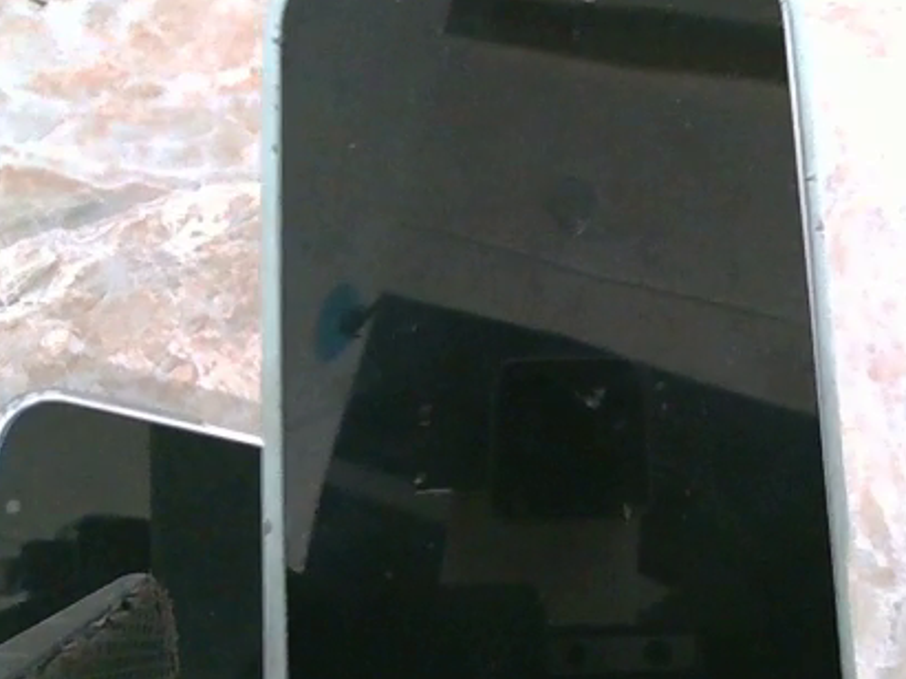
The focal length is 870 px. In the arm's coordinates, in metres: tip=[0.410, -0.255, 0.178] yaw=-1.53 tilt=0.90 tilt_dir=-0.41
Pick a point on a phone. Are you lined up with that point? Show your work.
Phone: pixel (87, 494)
Going straight down, the gripper lands at: (288, 608)
Gap right in the picture ≈ -0.053 m
Gap up in the picture ≈ 0.027 m
Picture right, in the arm's axes = (cos(yaw), sin(yaw)) = (cos(-1.53), sin(-1.53)) = (0.041, -0.999)
Picture up, in the arm's axes = (-sin(yaw), cos(yaw)) = (0.999, 0.041)
Move = gap right × picture right + gap up × picture up = -0.053 × (0.041, -0.999) + 0.027 × (0.999, 0.041) = (0.025, 0.054) m
Target = tip + move = (0.410, -0.255) + (0.025, 0.054) = (0.435, -0.201) m
Distance to move = √(0.025² + 0.054²) = 0.060 m
Lined up (within 0.02 m)? 0.060 ≥ 0.02, so no
